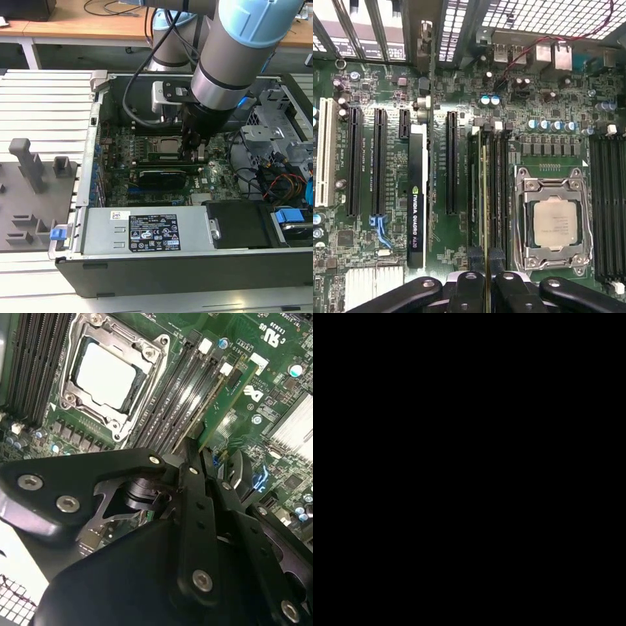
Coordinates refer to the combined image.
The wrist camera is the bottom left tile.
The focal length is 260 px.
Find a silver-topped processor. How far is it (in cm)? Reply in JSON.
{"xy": [104, 376], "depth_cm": 20.7}
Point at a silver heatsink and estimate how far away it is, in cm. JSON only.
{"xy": [311, 424], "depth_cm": 18.8}
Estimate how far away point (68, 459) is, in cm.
9.0
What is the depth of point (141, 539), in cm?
7.8
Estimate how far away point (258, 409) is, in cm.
20.3
